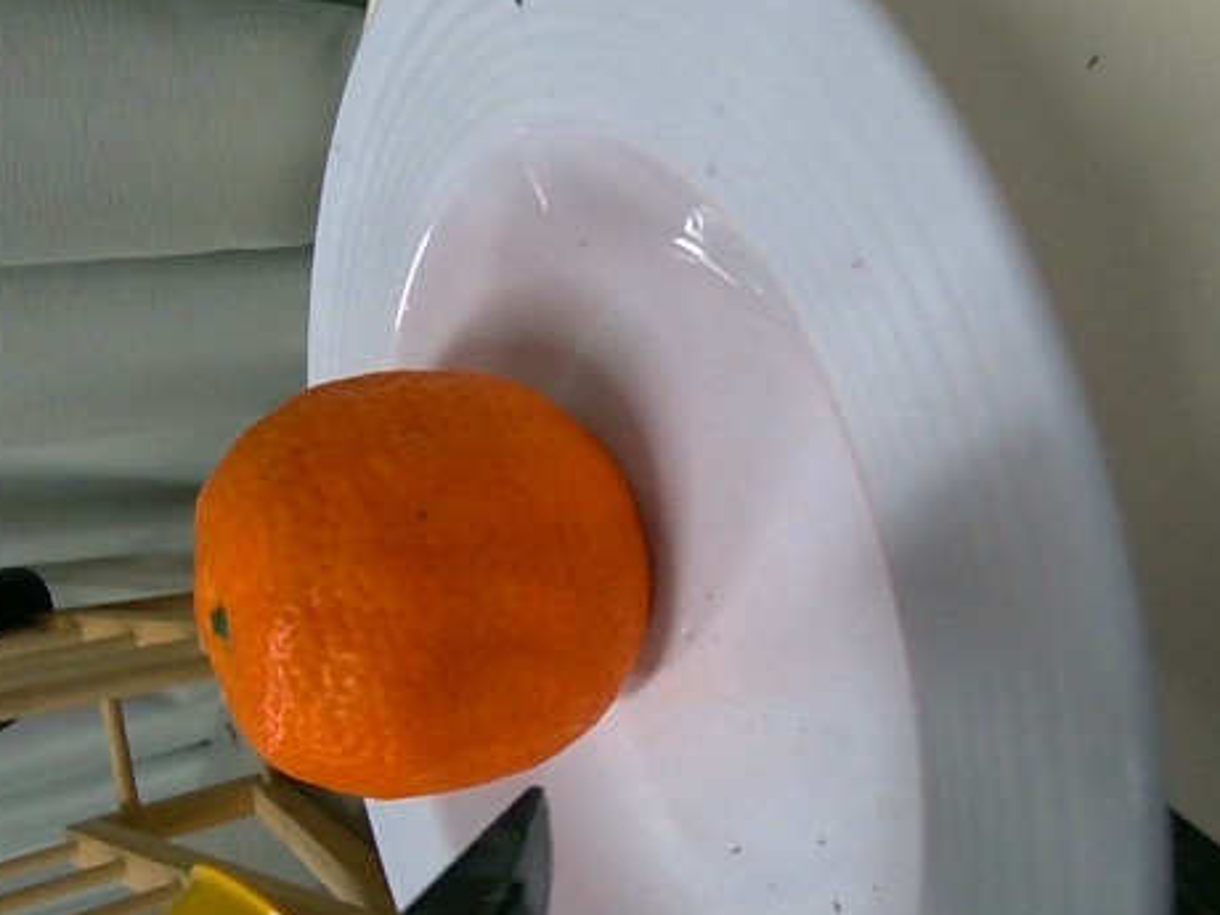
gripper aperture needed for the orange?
Probably around 0.067 meters.
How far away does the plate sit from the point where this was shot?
0.093 meters.
